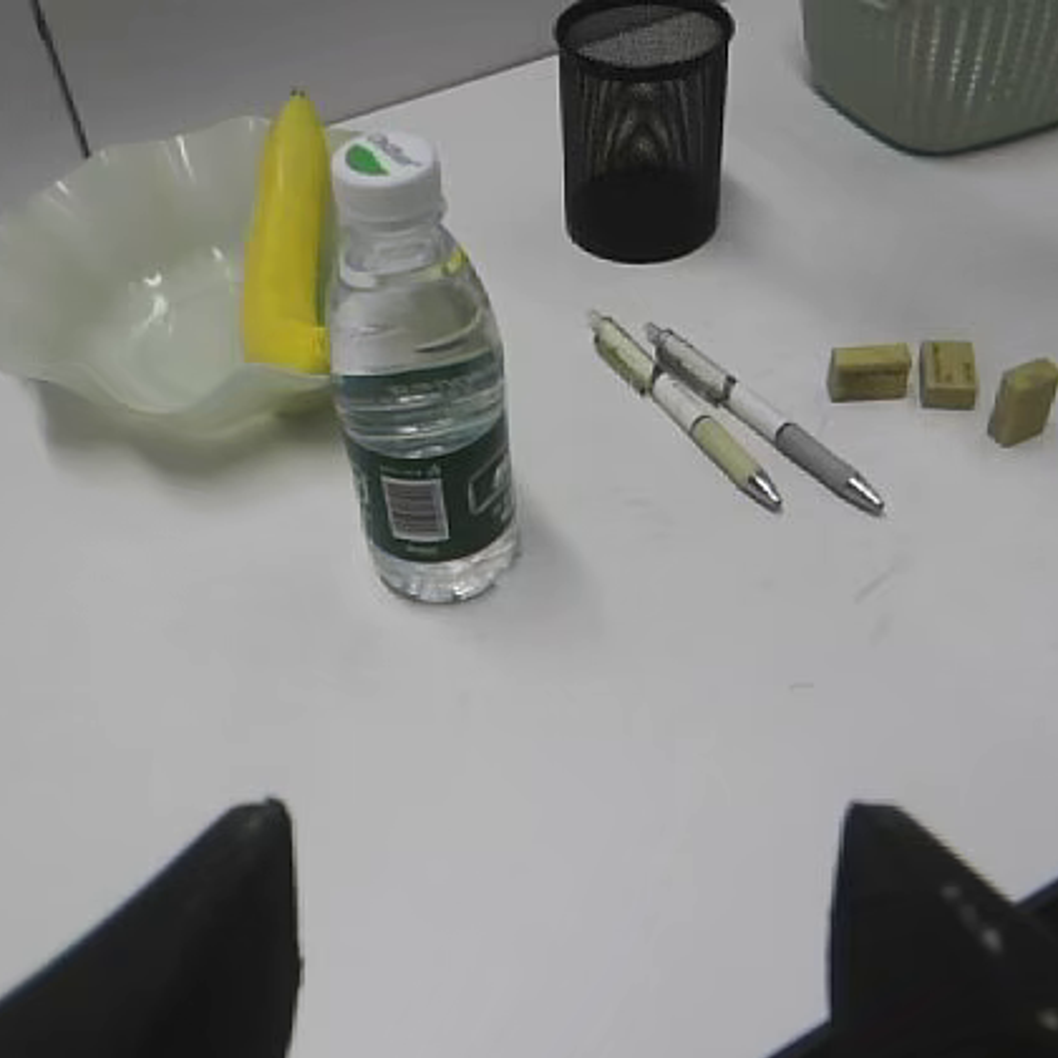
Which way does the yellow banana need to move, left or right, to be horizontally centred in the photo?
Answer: right
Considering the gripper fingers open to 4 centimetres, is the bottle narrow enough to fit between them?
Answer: no
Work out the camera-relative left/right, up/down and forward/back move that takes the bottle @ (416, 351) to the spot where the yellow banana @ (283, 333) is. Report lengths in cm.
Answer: left 7, up 3, forward 13
